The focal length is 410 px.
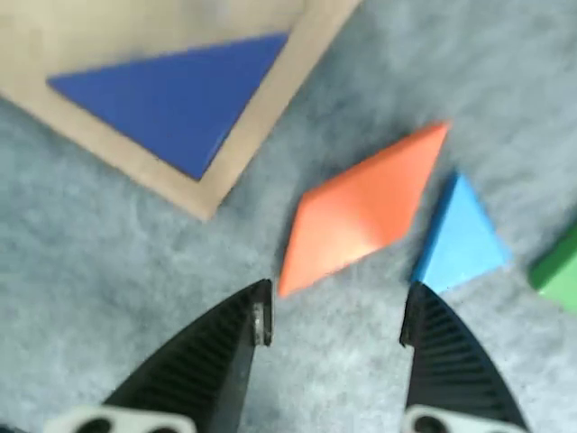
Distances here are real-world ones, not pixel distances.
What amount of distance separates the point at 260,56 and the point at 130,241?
0.077 metres

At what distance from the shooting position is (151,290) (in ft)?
0.485

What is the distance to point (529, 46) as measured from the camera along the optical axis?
4.40 inches

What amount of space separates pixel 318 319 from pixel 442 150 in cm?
7.4

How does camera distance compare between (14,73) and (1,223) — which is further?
(1,223)

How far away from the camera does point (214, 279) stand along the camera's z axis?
0.476ft

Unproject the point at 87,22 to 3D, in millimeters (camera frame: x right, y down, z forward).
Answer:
(-57, -53, 111)

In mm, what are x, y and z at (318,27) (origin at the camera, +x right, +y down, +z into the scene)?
(5, -49, 106)

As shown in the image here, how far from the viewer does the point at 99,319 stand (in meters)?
0.154

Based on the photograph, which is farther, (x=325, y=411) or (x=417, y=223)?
(x=325, y=411)

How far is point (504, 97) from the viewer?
11.7cm

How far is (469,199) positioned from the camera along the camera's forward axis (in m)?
0.122

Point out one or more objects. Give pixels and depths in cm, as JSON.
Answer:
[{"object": "orange parallelogram", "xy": [360, 211], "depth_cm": 12.3}, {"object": "light blue triangle", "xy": [460, 237], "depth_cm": 12.7}]

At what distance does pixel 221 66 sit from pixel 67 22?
0.147 feet

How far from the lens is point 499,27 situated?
0.110 m

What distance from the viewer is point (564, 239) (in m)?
0.134

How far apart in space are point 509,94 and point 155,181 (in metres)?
0.106

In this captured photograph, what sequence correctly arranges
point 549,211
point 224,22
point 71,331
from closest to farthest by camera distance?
point 224,22
point 549,211
point 71,331
